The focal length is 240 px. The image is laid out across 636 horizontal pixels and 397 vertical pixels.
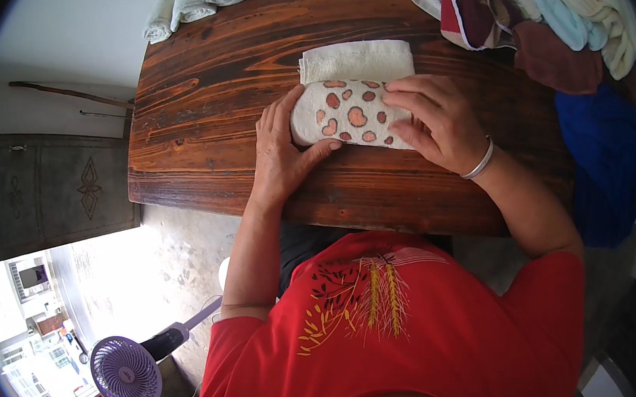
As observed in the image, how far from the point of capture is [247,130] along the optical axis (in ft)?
1.152

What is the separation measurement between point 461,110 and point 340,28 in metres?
0.231

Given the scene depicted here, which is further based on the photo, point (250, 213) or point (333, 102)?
point (250, 213)

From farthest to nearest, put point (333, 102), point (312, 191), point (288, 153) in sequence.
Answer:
point (312, 191) > point (288, 153) > point (333, 102)

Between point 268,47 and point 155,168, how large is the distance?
13.05 inches

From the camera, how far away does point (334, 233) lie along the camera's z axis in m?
0.476

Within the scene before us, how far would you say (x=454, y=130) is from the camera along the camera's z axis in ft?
0.661

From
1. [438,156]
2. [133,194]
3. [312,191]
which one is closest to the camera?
[438,156]

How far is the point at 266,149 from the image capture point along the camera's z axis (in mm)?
284

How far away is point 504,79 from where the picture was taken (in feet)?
0.800

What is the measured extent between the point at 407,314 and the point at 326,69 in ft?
1.068

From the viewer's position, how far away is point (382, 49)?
282mm

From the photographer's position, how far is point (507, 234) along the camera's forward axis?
265 mm

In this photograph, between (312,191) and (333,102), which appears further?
(312,191)

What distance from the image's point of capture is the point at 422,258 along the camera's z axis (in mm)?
257

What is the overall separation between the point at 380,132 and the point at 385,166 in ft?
0.205

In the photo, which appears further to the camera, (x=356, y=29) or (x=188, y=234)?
(x=188, y=234)

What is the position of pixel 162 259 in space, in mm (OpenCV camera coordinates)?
(-1242, 480, 1566)

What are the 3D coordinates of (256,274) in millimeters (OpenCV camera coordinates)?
(-89, 109, 323)

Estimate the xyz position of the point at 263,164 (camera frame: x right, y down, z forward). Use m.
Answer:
(-0.069, -0.042, 0.293)

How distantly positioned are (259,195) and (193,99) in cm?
25.5

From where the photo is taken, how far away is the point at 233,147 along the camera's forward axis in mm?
361

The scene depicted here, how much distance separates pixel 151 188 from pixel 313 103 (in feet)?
1.335
